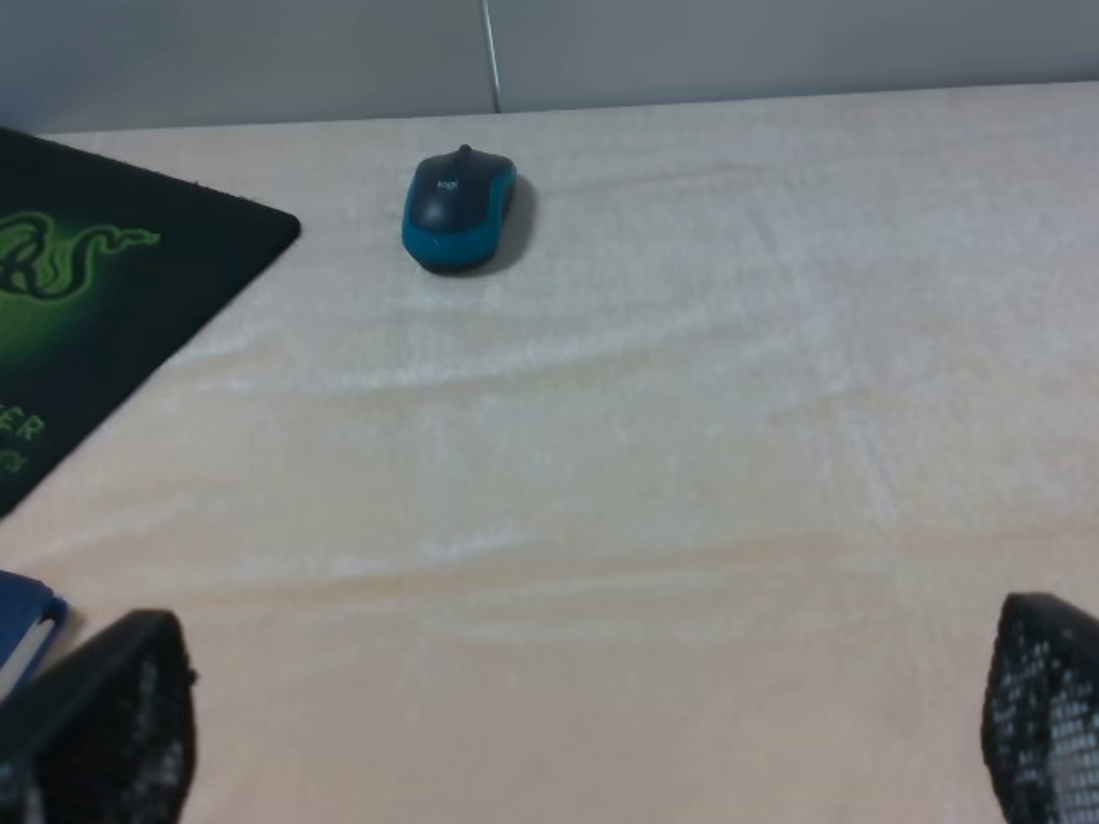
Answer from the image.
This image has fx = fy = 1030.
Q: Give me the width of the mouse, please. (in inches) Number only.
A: 2.1
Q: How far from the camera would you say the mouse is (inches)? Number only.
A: 21.5
